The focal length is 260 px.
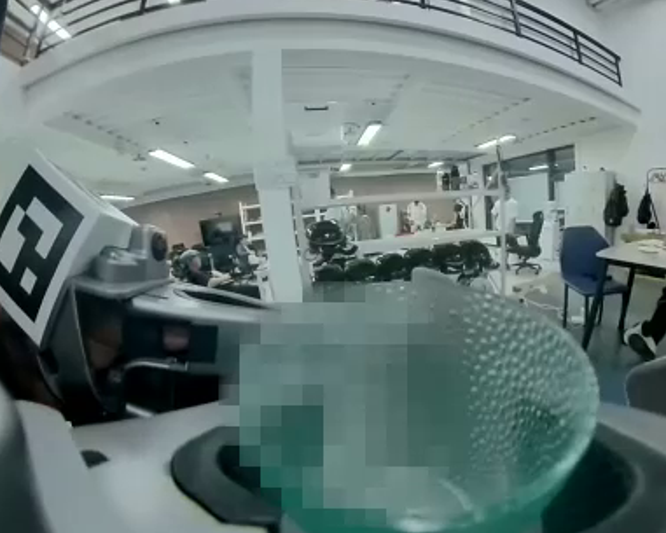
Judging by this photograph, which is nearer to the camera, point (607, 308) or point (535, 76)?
point (607, 308)

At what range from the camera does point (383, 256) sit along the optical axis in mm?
2471

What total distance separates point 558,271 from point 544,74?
305.0 cm

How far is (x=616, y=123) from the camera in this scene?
7.579ft

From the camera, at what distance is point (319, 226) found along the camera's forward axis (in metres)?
2.147

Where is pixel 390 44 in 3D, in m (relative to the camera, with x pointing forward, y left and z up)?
(1.815, -0.361, 1.873)

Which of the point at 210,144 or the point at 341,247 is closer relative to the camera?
the point at 341,247

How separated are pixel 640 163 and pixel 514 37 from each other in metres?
3.140

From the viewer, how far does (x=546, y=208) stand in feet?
14.803

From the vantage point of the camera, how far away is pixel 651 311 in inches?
48.13

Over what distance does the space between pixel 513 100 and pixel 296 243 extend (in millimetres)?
3630

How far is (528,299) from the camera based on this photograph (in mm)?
2192

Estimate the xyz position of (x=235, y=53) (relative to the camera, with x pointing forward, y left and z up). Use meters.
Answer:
(1.798, 0.868, 1.628)

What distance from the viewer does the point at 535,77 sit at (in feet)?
6.279

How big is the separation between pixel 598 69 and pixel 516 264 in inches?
148.01

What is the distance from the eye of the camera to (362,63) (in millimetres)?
2054

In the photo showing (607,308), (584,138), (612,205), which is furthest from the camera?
(584,138)
